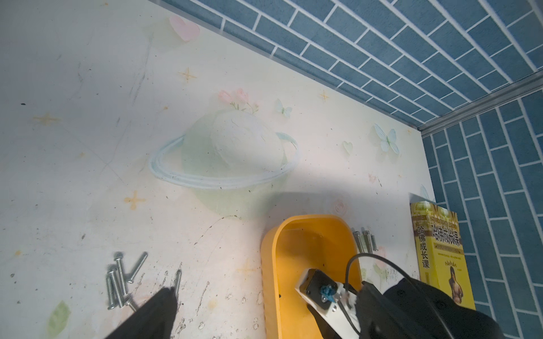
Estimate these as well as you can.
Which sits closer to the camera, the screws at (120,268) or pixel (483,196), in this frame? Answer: screws at (120,268)
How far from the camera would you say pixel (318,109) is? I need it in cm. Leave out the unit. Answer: 47
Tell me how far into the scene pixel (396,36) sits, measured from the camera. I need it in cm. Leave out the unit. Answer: 42
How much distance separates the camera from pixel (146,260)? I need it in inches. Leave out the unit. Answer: 10
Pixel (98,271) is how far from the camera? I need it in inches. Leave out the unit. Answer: 9
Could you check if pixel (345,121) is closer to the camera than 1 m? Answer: Yes
